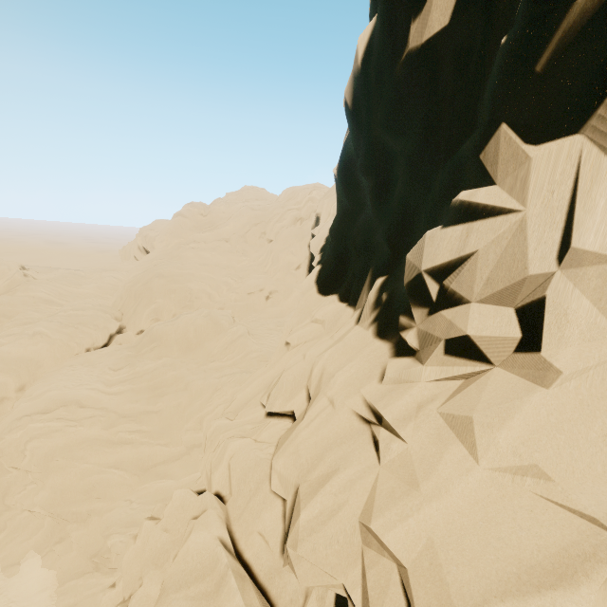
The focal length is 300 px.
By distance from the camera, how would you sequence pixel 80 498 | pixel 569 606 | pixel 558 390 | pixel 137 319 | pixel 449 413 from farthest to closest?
pixel 137 319, pixel 80 498, pixel 449 413, pixel 558 390, pixel 569 606

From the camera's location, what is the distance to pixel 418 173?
19.9ft

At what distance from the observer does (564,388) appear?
3.74 meters

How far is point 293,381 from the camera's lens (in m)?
8.38

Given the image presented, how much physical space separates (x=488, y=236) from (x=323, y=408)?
436 cm

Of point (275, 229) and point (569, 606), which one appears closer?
point (569, 606)

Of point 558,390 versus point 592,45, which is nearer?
point 592,45

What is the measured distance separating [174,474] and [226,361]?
8264mm

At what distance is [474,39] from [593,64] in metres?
2.01

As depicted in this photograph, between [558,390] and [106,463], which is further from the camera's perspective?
[106,463]

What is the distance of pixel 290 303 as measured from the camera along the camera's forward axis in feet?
114

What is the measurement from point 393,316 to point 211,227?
37.1 meters

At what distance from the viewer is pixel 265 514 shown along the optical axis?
21.1 ft

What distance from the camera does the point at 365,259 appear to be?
9.38 m

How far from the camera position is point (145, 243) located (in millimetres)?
44281

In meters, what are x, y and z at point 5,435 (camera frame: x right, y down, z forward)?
(-19.79, 8.78, 20.14)

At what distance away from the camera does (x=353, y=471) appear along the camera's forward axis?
480 centimetres

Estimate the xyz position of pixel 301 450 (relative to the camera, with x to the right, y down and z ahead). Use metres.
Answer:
(-0.04, 2.79, 5.75)

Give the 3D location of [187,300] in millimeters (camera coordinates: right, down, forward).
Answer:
(-12262, -350, 32031)

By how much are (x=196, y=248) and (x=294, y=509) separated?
35.8 metres

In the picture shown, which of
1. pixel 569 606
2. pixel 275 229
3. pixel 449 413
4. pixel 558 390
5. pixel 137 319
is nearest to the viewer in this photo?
pixel 569 606

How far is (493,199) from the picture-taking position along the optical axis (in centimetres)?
387

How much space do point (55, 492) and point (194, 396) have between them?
9625 mm
